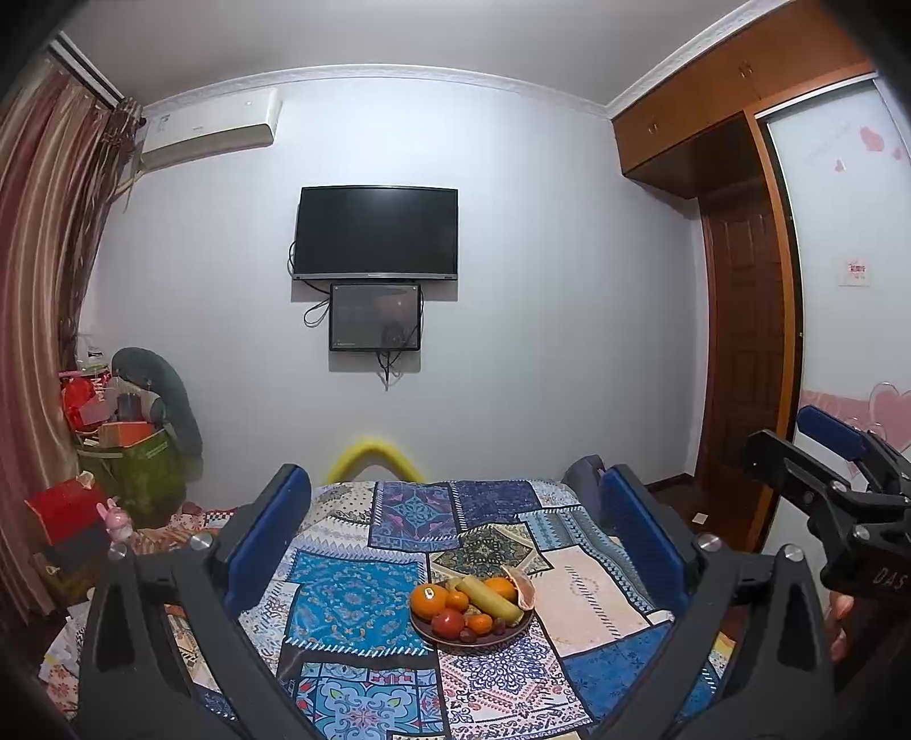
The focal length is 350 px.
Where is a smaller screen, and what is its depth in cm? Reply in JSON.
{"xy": [375, 317], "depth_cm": 143.4}
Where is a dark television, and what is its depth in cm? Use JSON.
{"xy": [377, 234], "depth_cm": 140.5}
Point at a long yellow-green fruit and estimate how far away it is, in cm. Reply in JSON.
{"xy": [489, 598], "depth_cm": 43.8}
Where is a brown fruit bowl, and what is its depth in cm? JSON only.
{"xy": [471, 632], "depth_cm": 39.2}
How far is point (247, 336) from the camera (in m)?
1.380
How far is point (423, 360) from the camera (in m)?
1.566
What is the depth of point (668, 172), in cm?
154.3
